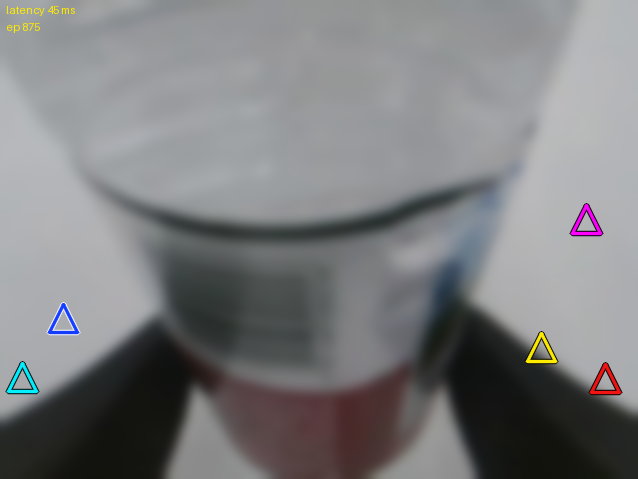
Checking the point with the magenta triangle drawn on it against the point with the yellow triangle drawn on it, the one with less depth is the point with the yellow triangle drawn on it.
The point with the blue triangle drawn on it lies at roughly 18.7 centimetres from the camera.
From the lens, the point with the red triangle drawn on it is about 16.3 centimetres away.
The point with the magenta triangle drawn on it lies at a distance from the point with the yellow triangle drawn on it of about 7.0 centimetres.
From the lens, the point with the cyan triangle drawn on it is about 17.1 centimetres away.
